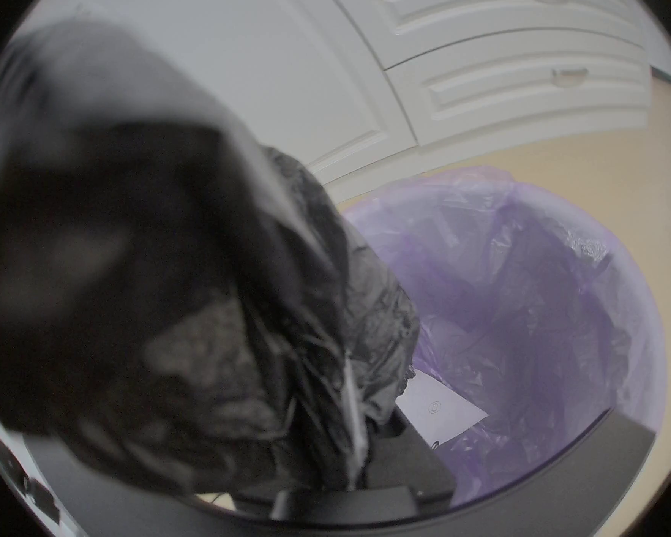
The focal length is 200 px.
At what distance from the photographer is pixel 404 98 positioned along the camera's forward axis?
0.963 feet

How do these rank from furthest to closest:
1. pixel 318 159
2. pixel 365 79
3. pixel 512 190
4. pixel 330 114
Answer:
1. pixel 318 159
2. pixel 330 114
3. pixel 365 79
4. pixel 512 190

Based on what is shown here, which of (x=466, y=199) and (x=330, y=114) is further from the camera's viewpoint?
(x=330, y=114)

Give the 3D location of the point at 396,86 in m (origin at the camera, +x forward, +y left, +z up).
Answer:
(0.274, -0.116, 0.342)

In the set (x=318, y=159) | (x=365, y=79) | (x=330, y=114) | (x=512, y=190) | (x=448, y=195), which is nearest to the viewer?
(x=512, y=190)

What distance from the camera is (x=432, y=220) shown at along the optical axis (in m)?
0.109

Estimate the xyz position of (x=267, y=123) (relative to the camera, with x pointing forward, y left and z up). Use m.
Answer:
(0.373, 0.157, 0.333)

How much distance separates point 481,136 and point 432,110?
13.7cm

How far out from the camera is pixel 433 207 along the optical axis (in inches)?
4.15

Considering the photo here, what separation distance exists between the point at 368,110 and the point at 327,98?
87mm

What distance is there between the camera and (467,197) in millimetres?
90

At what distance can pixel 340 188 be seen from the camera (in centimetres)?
53.8

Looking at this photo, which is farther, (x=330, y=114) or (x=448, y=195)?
(x=330, y=114)

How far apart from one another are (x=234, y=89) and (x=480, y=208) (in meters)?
0.504

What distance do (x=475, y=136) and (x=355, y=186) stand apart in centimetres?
33.0

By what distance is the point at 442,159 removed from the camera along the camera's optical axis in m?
0.401

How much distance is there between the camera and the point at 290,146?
0.426 meters

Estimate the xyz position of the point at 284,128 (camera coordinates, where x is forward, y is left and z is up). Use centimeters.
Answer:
(38.3, 11.8, 32.2)

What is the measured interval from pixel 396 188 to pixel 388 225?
25 mm

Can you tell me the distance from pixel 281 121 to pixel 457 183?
1.436ft

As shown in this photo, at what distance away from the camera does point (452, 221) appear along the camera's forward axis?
0.335ft

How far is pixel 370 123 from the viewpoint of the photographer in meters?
0.355

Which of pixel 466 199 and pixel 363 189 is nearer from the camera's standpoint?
pixel 466 199
